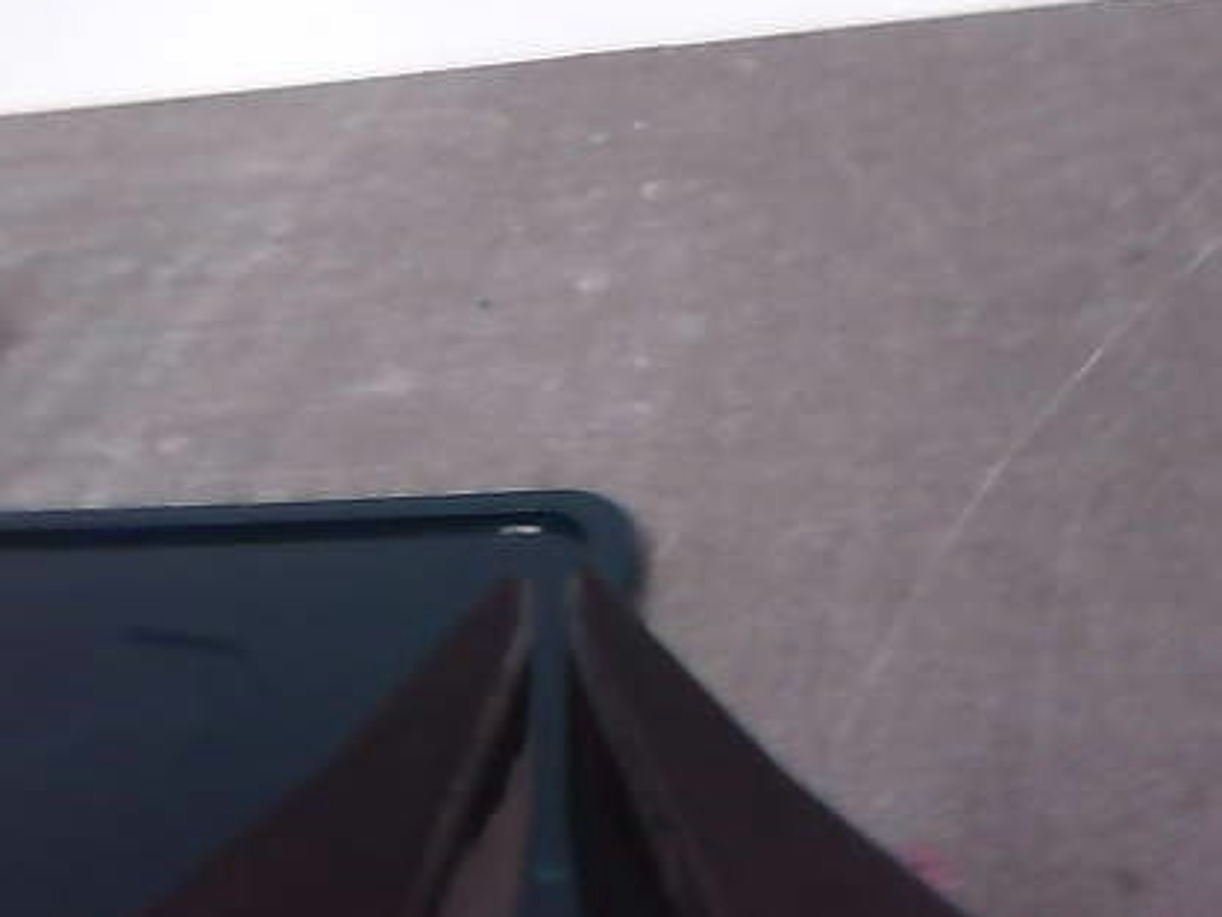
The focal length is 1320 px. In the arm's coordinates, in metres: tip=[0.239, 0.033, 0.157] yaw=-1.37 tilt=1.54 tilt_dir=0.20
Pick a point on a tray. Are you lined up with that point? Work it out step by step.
Tray: pixel (80, 721)
Spot straight below the gripper: below the image
Gap right in the image ≈ -0.141 m
Gap up in the image ≈ 0.155 m
Image right, in the arm's axes = (cos(yaw), sin(yaw)) = (cos(-1.37), sin(-1.37)) = (0.199, -0.980)
Image up, in the arm's axes = (-sin(yaw), cos(yaw)) = (0.980, 0.199)
Move = gap right × image right + gap up × image up = -0.141 × (0.199, -0.980) + 0.155 × (0.980, 0.199) = (0.124, 0.169) m
New position = tip + move = (0.239, 0.033) + (0.124, 0.169) = (0.363, 0.202) m
Length of the move = √(0.124² + 0.169²) = 0.210 m
Lined up (within 0.02 m)? 0.210 ≥ 0.02, so no
